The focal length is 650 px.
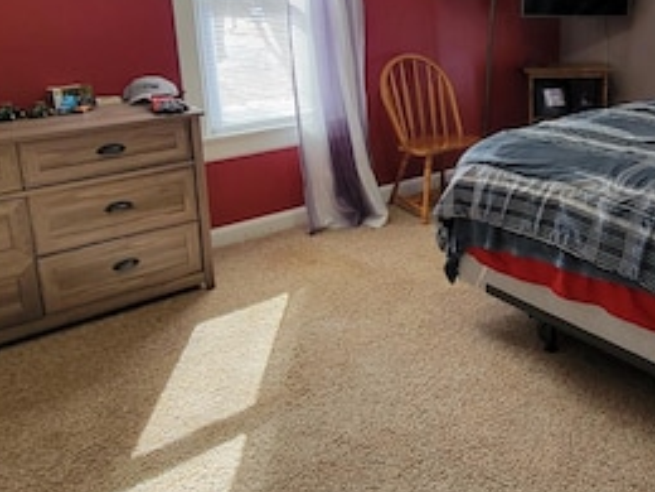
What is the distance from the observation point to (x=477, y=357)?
7.98 feet

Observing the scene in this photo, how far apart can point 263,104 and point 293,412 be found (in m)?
1.83

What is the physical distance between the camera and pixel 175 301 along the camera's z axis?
3.13 m

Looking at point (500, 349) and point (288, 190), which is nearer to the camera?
point (500, 349)

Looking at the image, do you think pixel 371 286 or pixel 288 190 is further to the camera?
pixel 288 190

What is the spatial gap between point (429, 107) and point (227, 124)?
123 centimetres

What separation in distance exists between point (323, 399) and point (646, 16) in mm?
3312

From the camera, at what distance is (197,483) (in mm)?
2067

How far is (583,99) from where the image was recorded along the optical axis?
13.7ft

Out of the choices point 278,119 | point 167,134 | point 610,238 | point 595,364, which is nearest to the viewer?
point 610,238

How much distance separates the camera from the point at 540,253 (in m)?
2.13

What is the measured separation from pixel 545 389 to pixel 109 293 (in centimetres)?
179

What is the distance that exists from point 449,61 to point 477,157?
1.88 m

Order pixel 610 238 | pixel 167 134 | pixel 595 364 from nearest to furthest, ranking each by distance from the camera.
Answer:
1. pixel 610 238
2. pixel 595 364
3. pixel 167 134

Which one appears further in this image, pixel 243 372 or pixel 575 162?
pixel 243 372

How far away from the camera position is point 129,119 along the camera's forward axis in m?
2.80

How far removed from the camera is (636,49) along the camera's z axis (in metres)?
4.03

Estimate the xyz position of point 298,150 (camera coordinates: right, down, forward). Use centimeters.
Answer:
(-13, -55, 370)

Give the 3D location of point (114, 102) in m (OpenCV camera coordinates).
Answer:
(-0.90, -0.67, 3.13)

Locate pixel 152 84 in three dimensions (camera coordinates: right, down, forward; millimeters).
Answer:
(-740, -740, 3081)

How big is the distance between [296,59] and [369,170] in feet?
2.44

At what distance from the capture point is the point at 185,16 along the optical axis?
3.21 meters

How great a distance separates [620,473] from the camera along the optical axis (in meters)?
1.80
